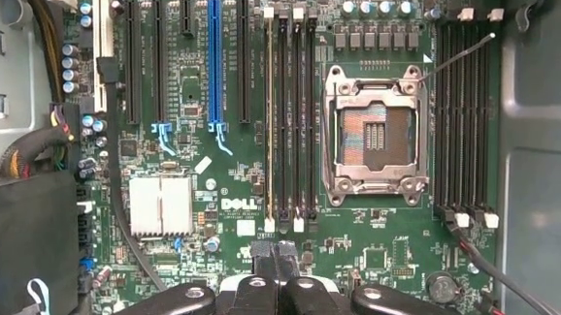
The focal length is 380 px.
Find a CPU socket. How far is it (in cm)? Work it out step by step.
Position in the image: (374, 118)
Endpoints: (375, 78), (375, 194)
Size in the image = 194 - 78 = 116 px
True size ≈ 8.5 cm
Depth = focal length · true size / size in the image = 380 · 8.5 / 116 = 27.8 cm
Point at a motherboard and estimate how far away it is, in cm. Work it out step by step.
Position in the image: (285, 116)
Endpoints: (83, 120), (497, 114)
Size in the image = √((497 - 83)² + (120 - 114)²) = 414 px
True size ≈ 30.6 cm
Depth = focal length · true size / size in the image = 380 · 30.6 / 414 = 28.1 cm
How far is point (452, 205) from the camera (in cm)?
27.7
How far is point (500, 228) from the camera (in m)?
0.280
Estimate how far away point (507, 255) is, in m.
0.277
